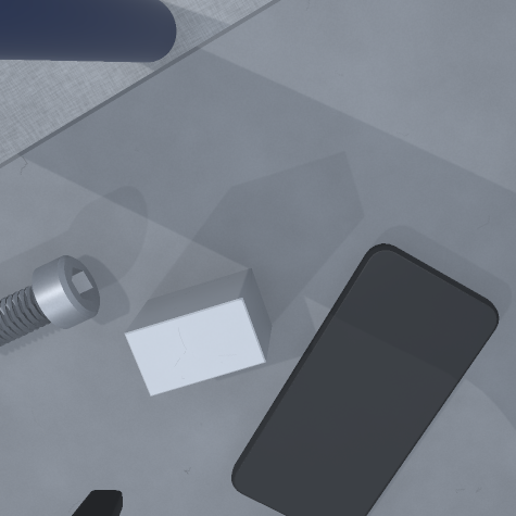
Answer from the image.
To line the gripper up with the block at (200, 332), it needs to move 0.05 m left.
The fingertips would come level with the phone at (365, 388) after a forward move of 0.18 m.
The fingertips will meet the surface at (441, 156) after a gripper-frame move of 0.05 m right, 0.05 m up and 0.19 m forward.
To be level with the bolt at (28, 309), the gripper must still advance 0.17 m.
Measured from the camera, the block at (200, 332) is 0.29 m away.
Relative to the gripper, the phone at (365, 388) is on the right.
Compared with the fingertips, the bolt at (28, 309) sits off to the side by 0.13 m left.
The approach depth from the fingertips to the surface at (214, 429) is about 0.19 m.
